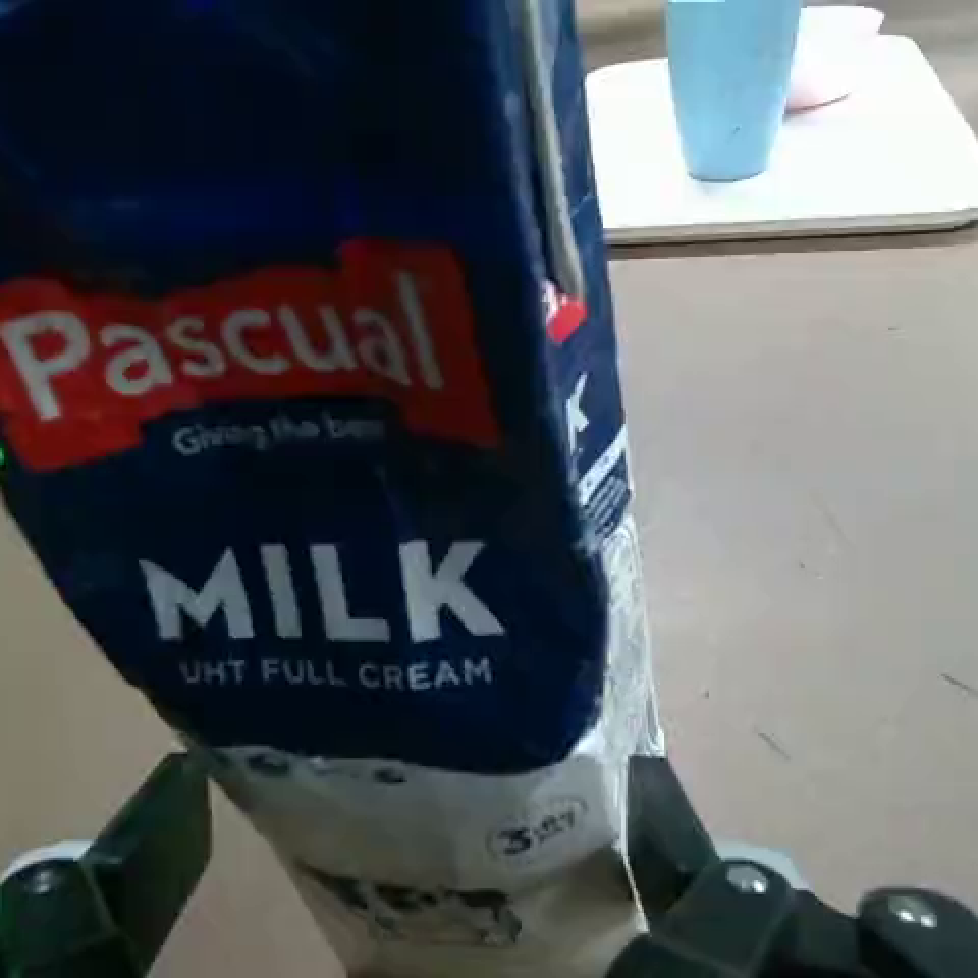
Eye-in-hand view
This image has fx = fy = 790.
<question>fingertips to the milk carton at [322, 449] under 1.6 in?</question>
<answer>No</answer>
